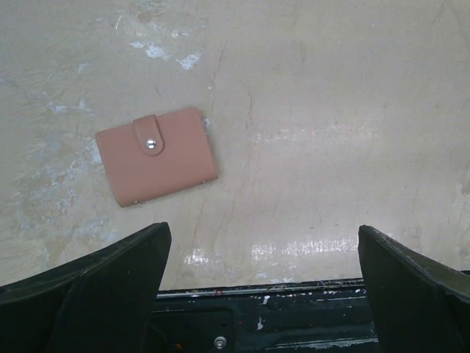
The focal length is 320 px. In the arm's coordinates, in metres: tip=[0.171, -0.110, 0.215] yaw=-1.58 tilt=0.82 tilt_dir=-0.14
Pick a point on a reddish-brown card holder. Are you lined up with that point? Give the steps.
Reddish-brown card holder: at (154, 150)
Going straight down, the gripper lands at: (245, 195)
Gap right in the image ≈ -0.090 m
Gap up in the image ≈ 0.047 m
Image right, in the arm's axes = (cos(yaw), sin(yaw)) = (cos(-1.58), sin(-1.58)) = (-0.009, -1.000)
Image up, in the arm's axes = (-sin(yaw), cos(yaw)) = (1.000, -0.009)
Move = gap right × image right + gap up × image up = -0.090 × (-0.009, -1.000) + 0.047 × (1.000, -0.009) = (0.048, 0.090) m
Goal = tip + move = (0.171, -0.110) + (0.048, 0.090) = (0.219, -0.020) m
Length of the move = √(0.048² + 0.090²) = 0.102 m
Lined up (within 0.02 m)? 0.102 ≥ 0.02, so no
